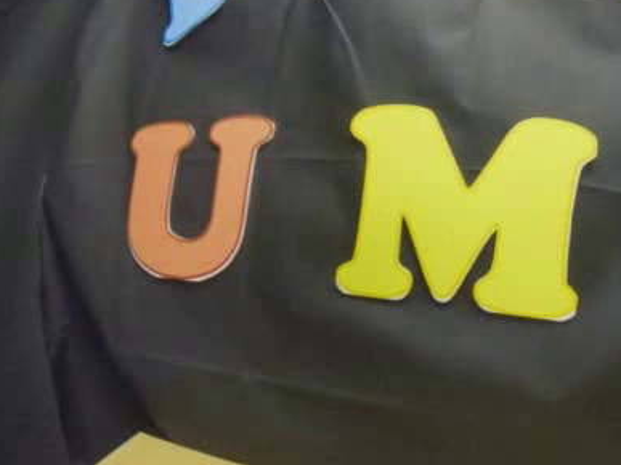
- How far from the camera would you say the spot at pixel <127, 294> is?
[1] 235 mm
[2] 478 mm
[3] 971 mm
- 3
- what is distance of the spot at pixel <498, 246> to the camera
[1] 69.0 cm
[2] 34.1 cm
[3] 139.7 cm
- 1
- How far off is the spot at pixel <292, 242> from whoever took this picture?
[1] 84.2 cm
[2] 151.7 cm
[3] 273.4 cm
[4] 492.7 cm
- 1
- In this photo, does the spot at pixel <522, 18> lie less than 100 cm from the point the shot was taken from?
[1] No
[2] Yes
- 2
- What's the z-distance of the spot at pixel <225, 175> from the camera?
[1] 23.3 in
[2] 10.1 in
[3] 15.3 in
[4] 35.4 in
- 4
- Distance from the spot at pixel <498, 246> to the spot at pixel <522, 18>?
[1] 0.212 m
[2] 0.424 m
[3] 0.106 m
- 2
